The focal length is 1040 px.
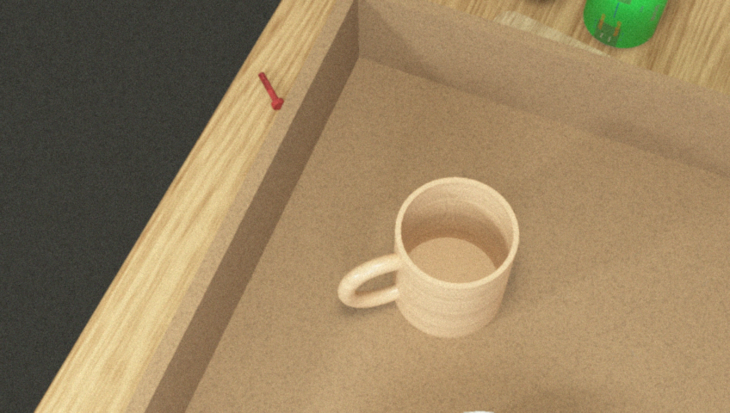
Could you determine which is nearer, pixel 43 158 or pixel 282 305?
pixel 282 305

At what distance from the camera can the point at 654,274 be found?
2.153 feet

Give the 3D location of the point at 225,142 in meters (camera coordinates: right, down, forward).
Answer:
(-0.095, -0.044, 0.706)

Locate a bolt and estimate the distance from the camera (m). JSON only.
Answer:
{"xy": [271, 92], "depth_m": 0.716}

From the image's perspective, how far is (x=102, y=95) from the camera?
1.554m

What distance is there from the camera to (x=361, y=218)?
675 millimetres

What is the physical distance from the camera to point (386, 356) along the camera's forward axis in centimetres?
63.2

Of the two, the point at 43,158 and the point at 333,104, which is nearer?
the point at 333,104

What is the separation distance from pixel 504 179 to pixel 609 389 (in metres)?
0.153

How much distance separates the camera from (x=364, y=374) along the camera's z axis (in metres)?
0.627

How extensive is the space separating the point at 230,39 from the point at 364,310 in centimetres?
102.8

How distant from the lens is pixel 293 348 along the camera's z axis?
2.083 feet

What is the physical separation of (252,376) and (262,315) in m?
0.039

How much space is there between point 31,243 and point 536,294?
975 mm

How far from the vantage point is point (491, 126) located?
0.707 meters

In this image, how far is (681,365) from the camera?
629 mm

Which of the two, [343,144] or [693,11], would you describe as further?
[693,11]

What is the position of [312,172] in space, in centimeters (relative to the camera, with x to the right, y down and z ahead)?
(-3.5, -2.3, 69.1)
